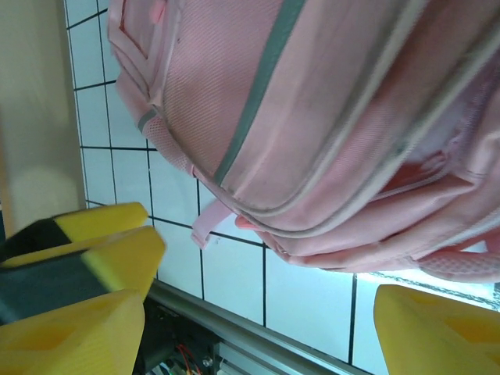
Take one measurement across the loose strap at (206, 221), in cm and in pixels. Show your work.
True size ≈ 2.6 cm
Opposite edges: (199, 215), (215, 228)
Size in the image = √((215 - 199)² + (228 - 215)²) = 21 px
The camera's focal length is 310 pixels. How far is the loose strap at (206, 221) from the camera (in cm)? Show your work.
Depth = focal length × true size / size in the image = 310 × 2.6 / 21 = 38.4 cm
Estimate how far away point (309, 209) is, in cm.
17.8
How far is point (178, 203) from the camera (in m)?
0.413
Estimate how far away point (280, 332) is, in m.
0.341
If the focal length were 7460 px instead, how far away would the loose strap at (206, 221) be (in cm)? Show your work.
Depth = focal length × true size / size in the image = 7460 × 2.6 / 21 = 923.6 cm
